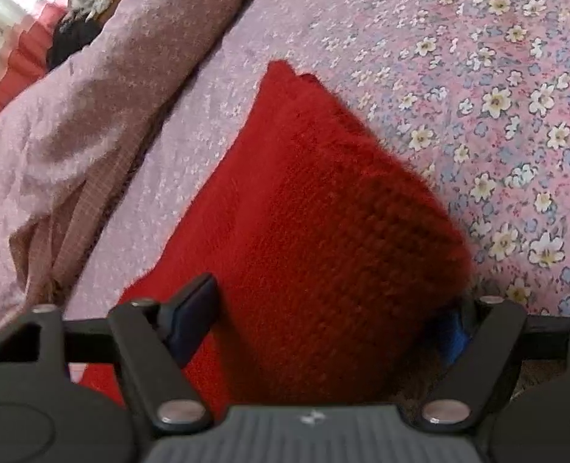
### Could you estimate how far the spot at (x=249, y=34) is from the camera?
48.3 cm

### Could you estimate how far the spot at (x=45, y=245) is from the camera?
63.6 cm

### Could you estimate how far the spot at (x=509, y=166) is from the camera?
13.7 cm

### Could you estimate how far the spot at (x=556, y=34) is from the camera?
13.6 cm

### Could you estimate how far the spot at (x=505, y=337) is from the camera?
7.7 cm

### Could you estimate how far the spot at (x=222, y=41) is from the camera?
57.2 cm

